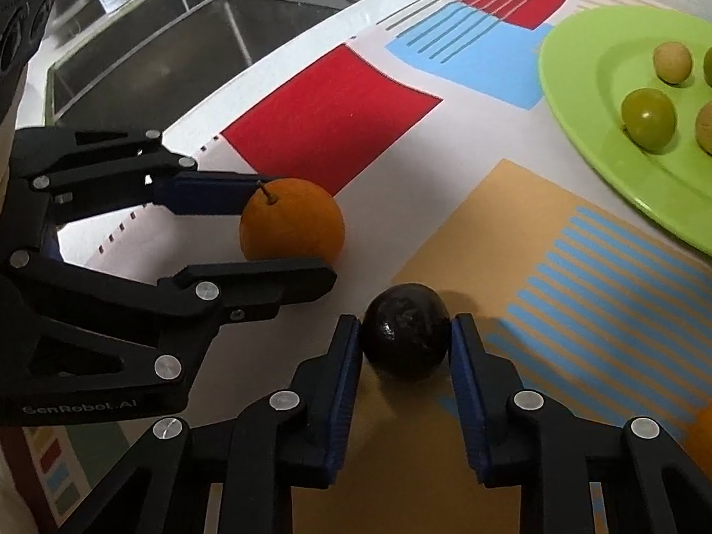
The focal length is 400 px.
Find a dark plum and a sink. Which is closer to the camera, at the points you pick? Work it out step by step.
Dark plum: pixel (407, 338), depth ~ 10.2 cm
Sink: pixel (194, 35), depth ~ 42.1 cm
Compare the depths: 10.2 < 42.1
Closer to the camera: dark plum
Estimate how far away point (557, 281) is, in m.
0.14
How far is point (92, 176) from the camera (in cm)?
10.7
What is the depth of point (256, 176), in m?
0.15
